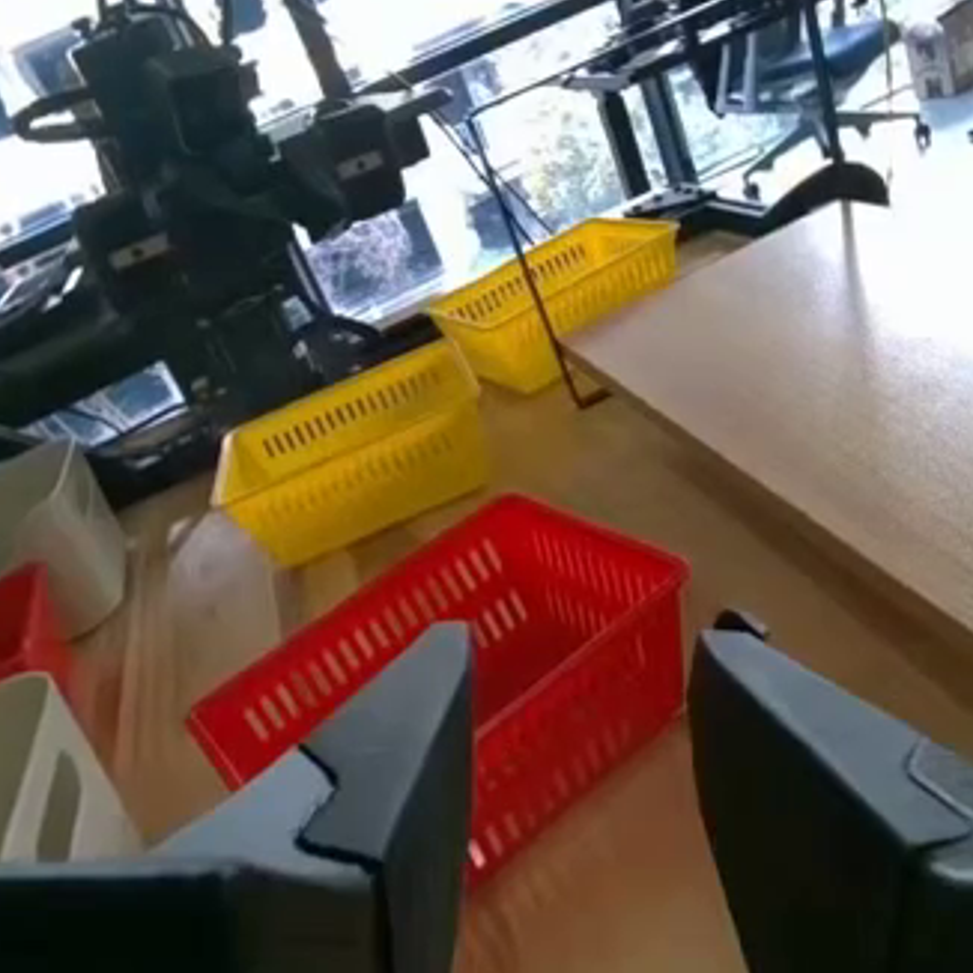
<question>Please report the distance between the fingertips and the red basket near column 559, row 592. (in inches) Answer in JSON.</question>
<answer>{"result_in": 10.6}</answer>
<question>The yellow basket near column 368, row 452 is how far from the camera in inches? Answer in JSON.</question>
<answer>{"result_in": 20.4}</answer>
<question>What's the horizontal offset of the yellow basket near column 368, row 452 from the tool tip in this view in inches? Answer in JSON. Use signs: + is left.</question>
<answer>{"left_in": 3.0}</answer>
